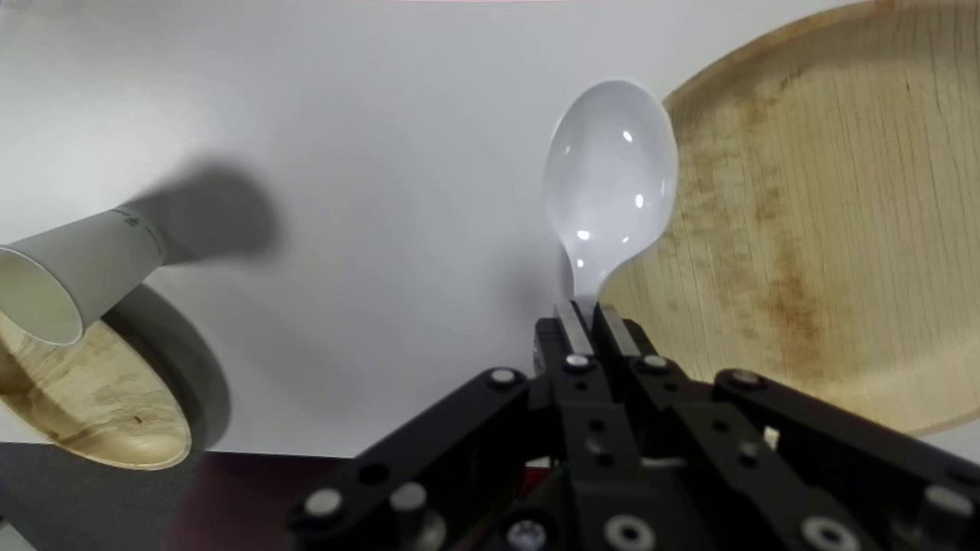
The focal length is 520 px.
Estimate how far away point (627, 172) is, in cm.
16.4
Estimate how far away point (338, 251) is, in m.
0.375
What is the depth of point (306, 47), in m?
0.304
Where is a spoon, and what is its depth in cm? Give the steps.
Location: (610, 167)
Edges: (544, 196), (671, 210)
Span in pixels = √((671 − 544)² + (210 − 196)²) = 128 px
Physical span ≈ 4.0 cm
Depth = focal length × physical span ÷ span in pixels = 520 × 4.0 ÷ 128 = 16.2 cm
